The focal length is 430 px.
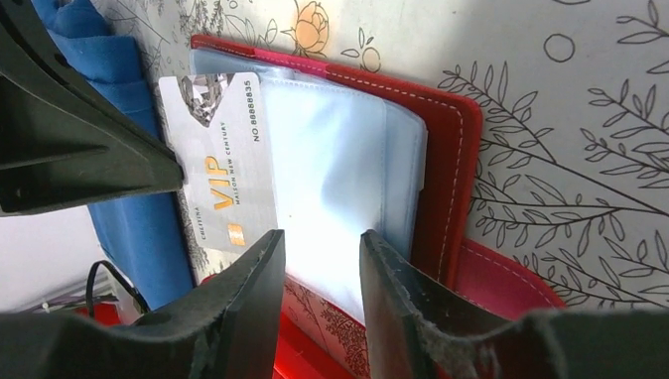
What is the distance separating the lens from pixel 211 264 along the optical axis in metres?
0.308

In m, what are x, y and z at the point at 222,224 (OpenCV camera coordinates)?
(-0.054, 0.017, 0.205)

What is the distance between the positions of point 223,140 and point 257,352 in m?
0.112

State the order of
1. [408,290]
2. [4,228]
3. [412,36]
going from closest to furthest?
[408,290], [412,36], [4,228]

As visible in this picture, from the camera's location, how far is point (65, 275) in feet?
2.391

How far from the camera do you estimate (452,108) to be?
114 millimetres

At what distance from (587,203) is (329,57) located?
0.090 meters

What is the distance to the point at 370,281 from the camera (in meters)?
0.115

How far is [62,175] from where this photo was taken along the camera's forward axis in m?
0.197

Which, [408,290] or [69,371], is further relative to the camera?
[408,290]

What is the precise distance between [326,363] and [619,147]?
0.505 feet

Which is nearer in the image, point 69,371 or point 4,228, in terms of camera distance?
point 69,371

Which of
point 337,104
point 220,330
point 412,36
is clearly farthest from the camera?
point 337,104

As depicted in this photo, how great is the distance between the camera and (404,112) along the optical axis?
12.2cm

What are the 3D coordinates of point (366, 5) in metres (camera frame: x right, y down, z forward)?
(0.009, -0.054, 0.126)

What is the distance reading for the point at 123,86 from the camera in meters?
0.269

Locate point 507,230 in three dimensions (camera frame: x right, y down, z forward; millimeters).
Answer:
(46, 11, 115)

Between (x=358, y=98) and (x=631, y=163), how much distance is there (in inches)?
2.86

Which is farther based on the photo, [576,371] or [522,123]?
[522,123]

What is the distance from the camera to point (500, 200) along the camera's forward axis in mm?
114

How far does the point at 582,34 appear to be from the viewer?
0.286ft

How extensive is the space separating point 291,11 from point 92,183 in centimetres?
12.5
